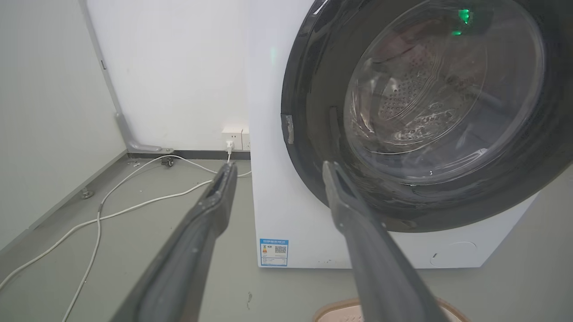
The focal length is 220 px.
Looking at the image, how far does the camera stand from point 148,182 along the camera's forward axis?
37.60 inches

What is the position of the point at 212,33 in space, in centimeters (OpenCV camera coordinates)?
(-27.5, -45.6, 81.9)

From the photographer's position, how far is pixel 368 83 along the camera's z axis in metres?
0.35

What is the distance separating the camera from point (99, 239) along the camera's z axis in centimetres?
68.5

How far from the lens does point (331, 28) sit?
26.7cm

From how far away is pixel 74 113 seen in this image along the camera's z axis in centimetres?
75.2

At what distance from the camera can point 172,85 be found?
0.93m

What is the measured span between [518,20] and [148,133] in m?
1.25

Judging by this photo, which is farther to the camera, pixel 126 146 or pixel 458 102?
pixel 126 146

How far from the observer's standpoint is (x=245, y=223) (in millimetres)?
752

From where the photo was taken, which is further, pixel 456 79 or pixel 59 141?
pixel 59 141

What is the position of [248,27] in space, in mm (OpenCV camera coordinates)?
(-48, -165, 282)

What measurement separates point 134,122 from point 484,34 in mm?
1232

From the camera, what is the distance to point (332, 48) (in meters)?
0.28

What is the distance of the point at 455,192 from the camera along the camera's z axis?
389 millimetres

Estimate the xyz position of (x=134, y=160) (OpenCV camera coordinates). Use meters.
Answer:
(-0.768, 0.033, 1.102)

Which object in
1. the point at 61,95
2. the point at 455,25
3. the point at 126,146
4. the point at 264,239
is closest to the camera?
the point at 455,25

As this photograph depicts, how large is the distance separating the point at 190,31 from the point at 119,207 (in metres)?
0.72

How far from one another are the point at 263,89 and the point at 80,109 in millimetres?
851

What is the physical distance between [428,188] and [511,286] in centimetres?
45.7

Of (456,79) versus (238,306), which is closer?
(456,79)

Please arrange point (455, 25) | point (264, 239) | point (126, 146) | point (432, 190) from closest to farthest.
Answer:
point (455, 25) → point (432, 190) → point (264, 239) → point (126, 146)

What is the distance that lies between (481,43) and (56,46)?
109.9 cm
